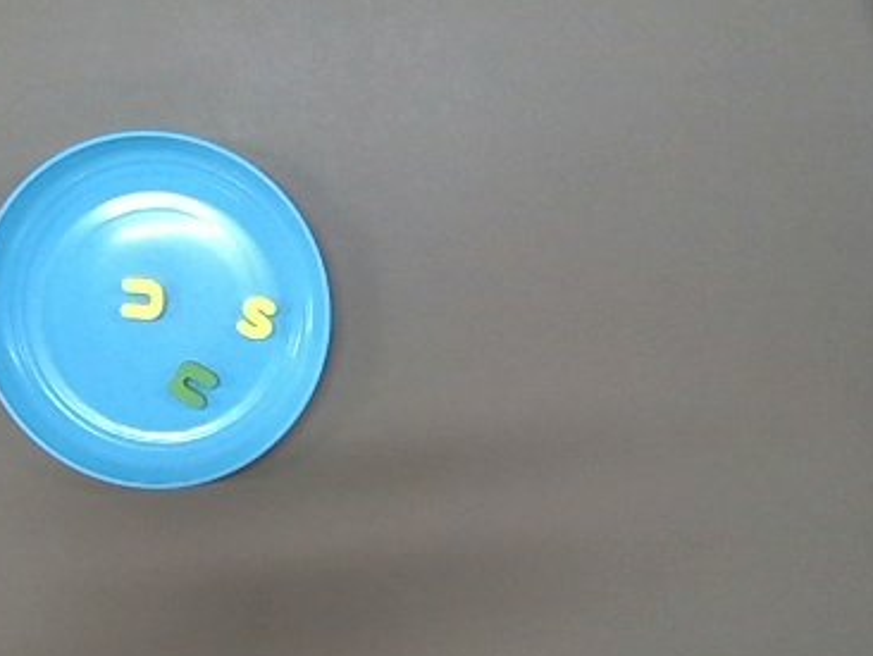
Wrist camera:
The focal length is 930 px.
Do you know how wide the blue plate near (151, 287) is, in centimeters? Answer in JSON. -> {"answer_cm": 19.7}
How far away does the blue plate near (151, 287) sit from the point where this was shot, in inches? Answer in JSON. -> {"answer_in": 20.6}
